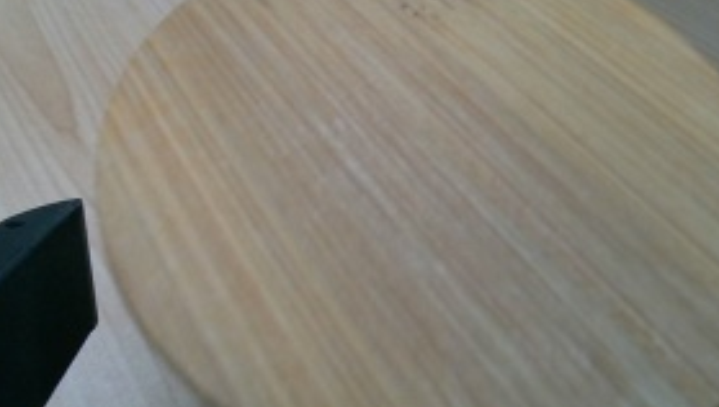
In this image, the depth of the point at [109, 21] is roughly 20.0 centimeters.
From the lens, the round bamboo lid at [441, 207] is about 8.0 centimeters away.
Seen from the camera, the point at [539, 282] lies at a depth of 7.5 centimeters.
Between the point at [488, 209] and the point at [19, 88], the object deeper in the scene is the point at [19, 88].
